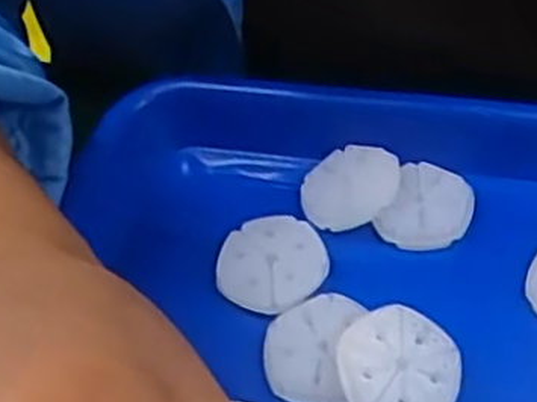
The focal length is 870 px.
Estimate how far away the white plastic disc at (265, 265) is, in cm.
30.3
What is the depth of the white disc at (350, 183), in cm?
32.0
